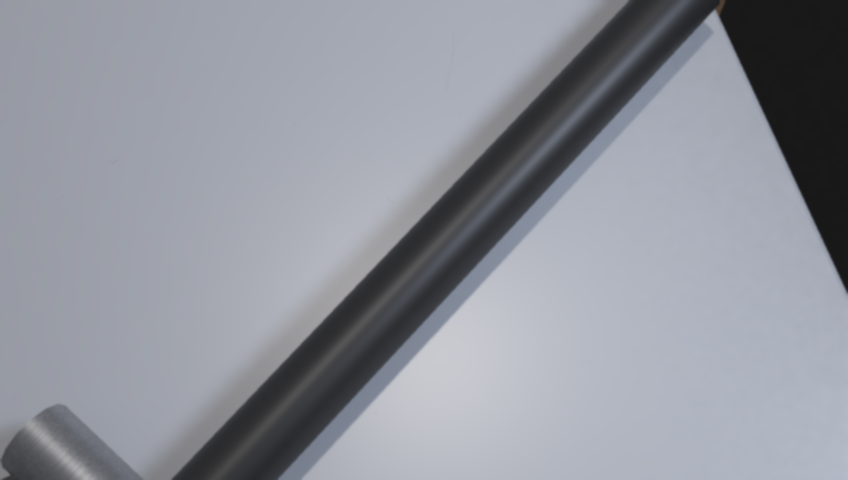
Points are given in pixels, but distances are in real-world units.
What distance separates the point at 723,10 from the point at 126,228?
0.47m

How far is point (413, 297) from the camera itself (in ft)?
1.51

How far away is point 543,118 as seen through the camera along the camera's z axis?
0.48 m

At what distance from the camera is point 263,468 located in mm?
443

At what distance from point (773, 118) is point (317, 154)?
0.40 m

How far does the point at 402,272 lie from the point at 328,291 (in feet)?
0.12

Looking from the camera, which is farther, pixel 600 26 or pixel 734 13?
pixel 734 13

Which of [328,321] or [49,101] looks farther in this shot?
[49,101]

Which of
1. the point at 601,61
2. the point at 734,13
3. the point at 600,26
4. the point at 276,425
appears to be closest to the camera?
the point at 276,425

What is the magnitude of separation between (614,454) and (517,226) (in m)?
0.09

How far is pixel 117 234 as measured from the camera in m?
0.49

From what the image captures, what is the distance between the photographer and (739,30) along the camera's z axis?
32.87 inches

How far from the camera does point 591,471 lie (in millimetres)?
468

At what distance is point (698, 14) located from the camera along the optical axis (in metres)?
0.50

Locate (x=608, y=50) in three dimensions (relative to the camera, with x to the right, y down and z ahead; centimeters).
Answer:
(6.3, -6.5, 49.0)

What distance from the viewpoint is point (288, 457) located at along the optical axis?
0.45 m

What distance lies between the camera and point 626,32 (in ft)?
1.61

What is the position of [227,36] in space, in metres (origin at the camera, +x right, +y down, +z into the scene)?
(-0.072, -0.074, 0.521)

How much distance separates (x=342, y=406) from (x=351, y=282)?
0.05 meters

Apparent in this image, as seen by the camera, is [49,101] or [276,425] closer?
[276,425]

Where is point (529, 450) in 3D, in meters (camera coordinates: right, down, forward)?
(0.035, 0.069, 0.470)

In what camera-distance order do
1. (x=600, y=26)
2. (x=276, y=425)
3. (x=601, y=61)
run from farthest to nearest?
(x=600, y=26) > (x=601, y=61) > (x=276, y=425)

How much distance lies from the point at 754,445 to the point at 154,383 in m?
0.20
